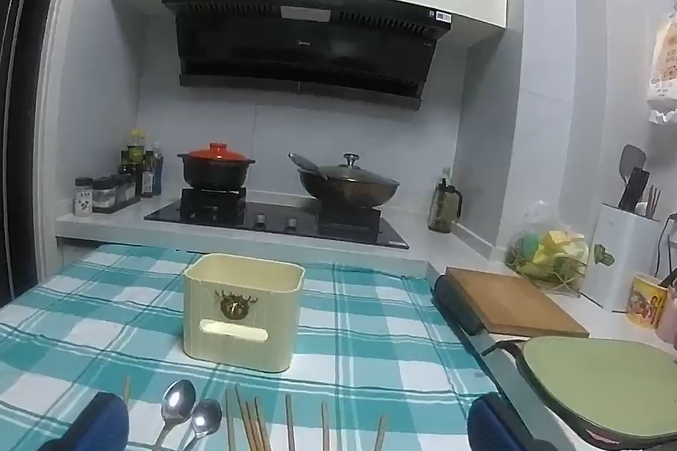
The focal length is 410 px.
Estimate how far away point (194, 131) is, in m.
1.493
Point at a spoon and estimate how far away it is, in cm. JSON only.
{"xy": [177, 400], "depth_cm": 45.0}
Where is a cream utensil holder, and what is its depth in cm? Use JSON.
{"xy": [241, 303], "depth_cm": 53.8}
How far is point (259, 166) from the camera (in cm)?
153.2
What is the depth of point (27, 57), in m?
0.803
